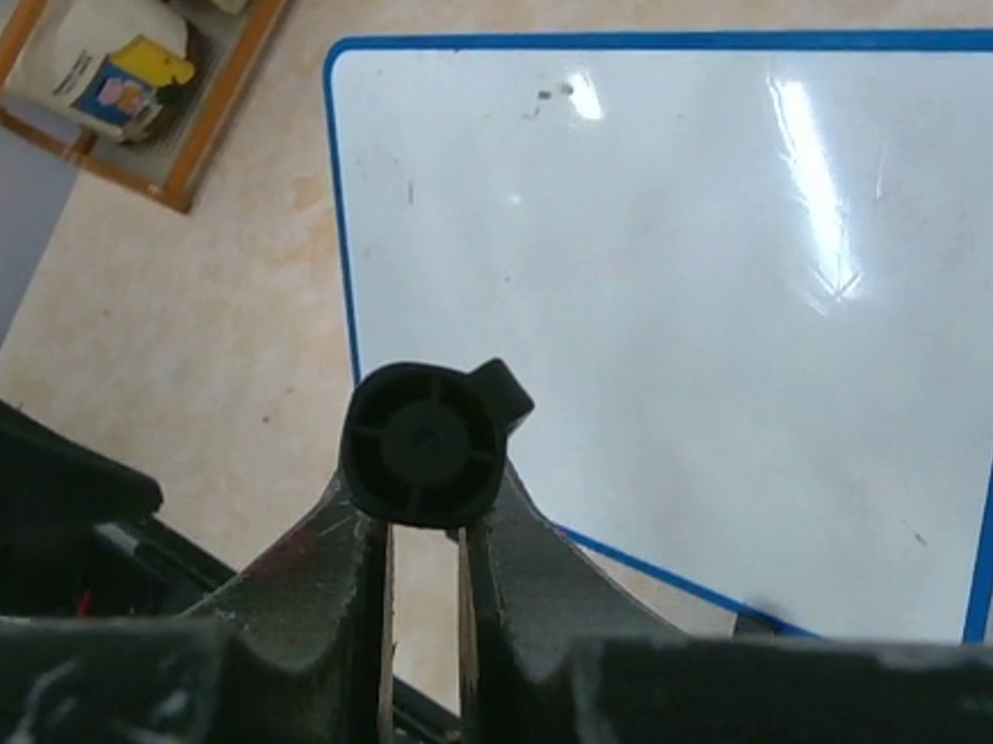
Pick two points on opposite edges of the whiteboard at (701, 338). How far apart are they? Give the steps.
Real span ≈ 20.7 cm
Edge pixels: (701, 35), (701, 594)
Span in the image = 594 − 35 = 559 px
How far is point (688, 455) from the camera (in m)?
0.333
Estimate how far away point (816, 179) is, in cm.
27.1
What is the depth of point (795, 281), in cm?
28.5
